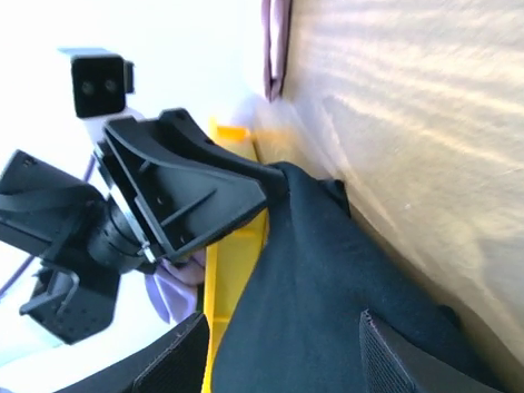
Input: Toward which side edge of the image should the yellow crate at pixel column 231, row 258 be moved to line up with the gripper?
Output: Right.
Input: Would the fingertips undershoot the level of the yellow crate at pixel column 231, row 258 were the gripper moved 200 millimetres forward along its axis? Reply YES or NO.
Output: YES.
